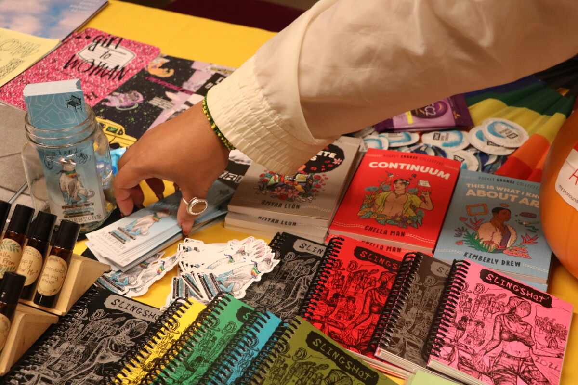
Report the depth value at the glass mason jar at (70, 172). (in cm) Answer in JSON. -> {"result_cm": 78.1}
Which object has the greater depth, the elastic cuff of sleeve at (257, 123) or the illustrated book cover at (158, 93)? Answer in JSON. -> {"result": "illustrated book cover"}
The spiral-bound notebook at (352, 294) width (cm)? Answer in JSON. -> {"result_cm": 10.1}
I'd like to know the width of the light blue book at (496, 226). (in cm) Answer in JSON. -> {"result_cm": 11.8}
Out of the spiral-bound notebook at (352, 294) and the purple packet at (430, 116), which is closer in? Answer in JSON. -> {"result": "spiral-bound notebook"}
Width across the glass mason jar at (70, 172), please. (in cm) Answer in JSON. -> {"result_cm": 8.5}
